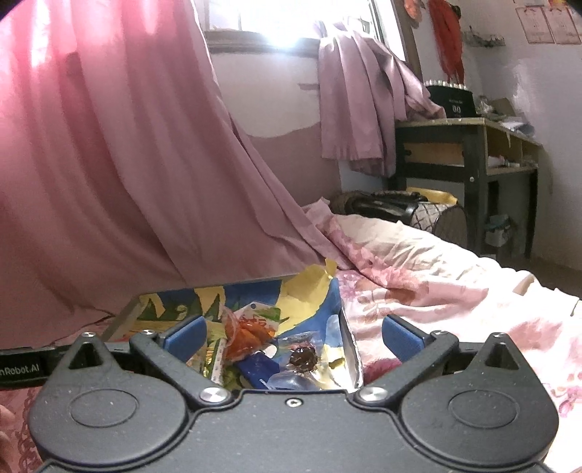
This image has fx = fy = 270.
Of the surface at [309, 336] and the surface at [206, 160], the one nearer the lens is the surface at [309, 336].
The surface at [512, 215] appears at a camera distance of 132.4 centimeters.
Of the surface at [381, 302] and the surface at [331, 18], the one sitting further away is the surface at [331, 18].
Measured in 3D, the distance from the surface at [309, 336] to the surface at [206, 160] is 41.6 centimeters.
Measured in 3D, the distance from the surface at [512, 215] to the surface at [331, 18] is 154.2 centimeters.
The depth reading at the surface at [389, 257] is 43.6 centimeters.
